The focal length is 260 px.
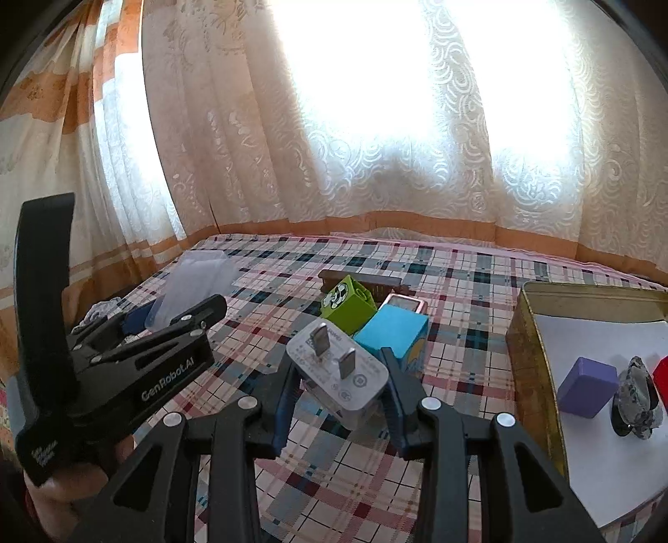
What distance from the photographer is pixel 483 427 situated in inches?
2.57

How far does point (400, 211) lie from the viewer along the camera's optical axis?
0.395 metres

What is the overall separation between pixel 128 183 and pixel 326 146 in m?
0.691

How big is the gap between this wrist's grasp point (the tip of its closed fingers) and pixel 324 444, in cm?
7.0

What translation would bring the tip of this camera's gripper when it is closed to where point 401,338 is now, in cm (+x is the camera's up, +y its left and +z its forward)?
(0.9, -3.4, 0.7)

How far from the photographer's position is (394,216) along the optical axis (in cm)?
40.6

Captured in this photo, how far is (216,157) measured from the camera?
447mm

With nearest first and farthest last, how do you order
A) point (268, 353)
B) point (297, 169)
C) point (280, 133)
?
point (268, 353), point (280, 133), point (297, 169)

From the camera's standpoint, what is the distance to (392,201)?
394 millimetres

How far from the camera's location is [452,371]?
17.9 centimetres

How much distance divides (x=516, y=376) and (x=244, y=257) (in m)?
0.432

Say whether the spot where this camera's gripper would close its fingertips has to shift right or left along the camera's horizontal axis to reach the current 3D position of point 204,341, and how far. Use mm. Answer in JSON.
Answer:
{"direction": "left", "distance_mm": 65}

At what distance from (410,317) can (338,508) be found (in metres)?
0.125

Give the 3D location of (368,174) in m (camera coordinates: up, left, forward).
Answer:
(0.181, -0.051, 0.379)

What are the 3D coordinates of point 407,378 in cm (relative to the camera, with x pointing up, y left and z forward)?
(-3.4, -2.7, 9.1)

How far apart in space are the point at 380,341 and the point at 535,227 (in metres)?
0.316

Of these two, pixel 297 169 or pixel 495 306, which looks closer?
pixel 495 306

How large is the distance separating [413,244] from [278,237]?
0.255 m

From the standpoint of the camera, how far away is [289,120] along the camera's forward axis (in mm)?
331

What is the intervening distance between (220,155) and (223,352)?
417 millimetres

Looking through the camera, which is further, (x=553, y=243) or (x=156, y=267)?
(x=156, y=267)

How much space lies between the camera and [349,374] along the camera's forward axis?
8.7cm

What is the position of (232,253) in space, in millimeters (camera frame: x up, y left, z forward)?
(66, 201, 463)

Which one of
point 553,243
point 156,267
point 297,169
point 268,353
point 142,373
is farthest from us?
point 156,267

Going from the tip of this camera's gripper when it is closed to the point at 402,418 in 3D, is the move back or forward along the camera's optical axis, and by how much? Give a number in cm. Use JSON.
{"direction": "back", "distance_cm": 5.7}

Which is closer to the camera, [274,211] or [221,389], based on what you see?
[221,389]

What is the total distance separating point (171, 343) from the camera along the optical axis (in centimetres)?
10.0
